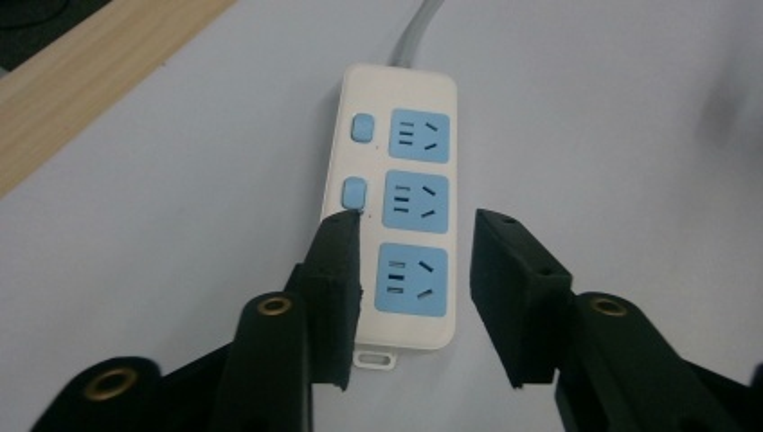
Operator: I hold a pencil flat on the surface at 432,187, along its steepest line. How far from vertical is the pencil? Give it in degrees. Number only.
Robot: 89
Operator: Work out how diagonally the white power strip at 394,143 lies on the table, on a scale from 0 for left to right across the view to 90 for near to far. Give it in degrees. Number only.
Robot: 86
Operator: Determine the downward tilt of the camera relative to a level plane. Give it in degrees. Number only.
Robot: 67
